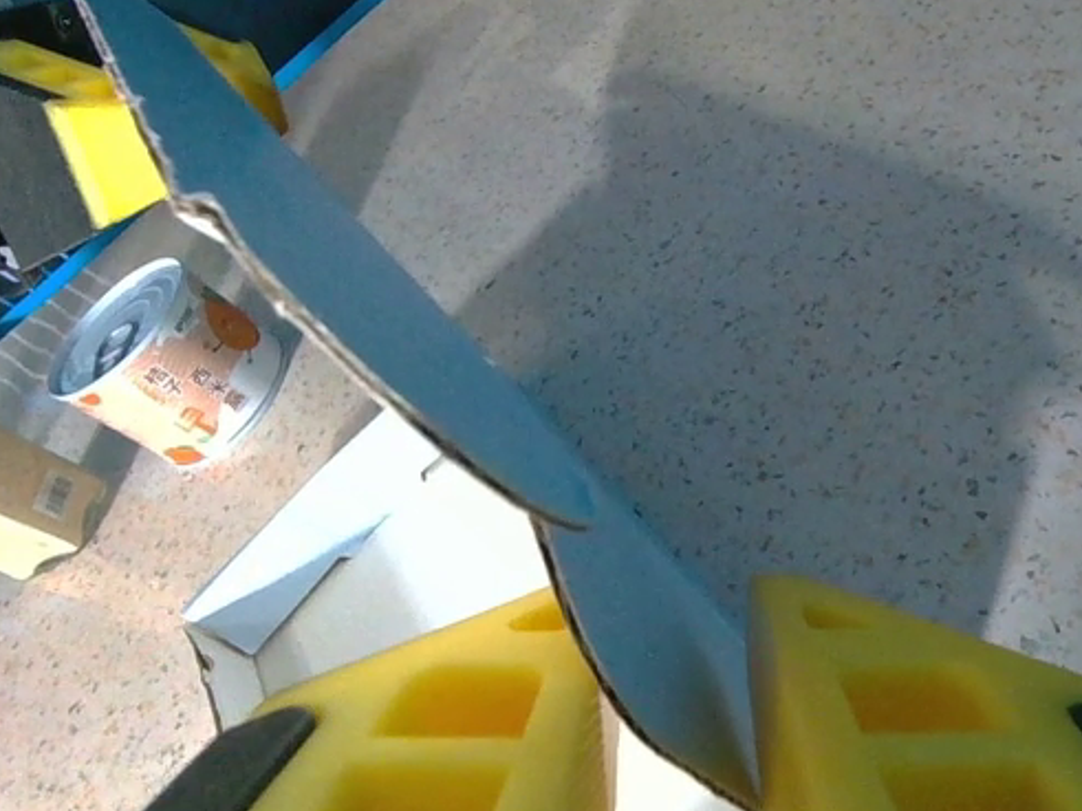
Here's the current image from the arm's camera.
A gripper closing on the can needs an opening of about 9.3 cm.
The image puts the can at a depth of 35.9 cm.
Between the cardboard at column 664, row 653 and the box at column 29, row 503, the one lying at greater depth is the box.
The distance separating the can at column 166, row 364 and the box at column 29, row 503 is roughly 9.9 cm.
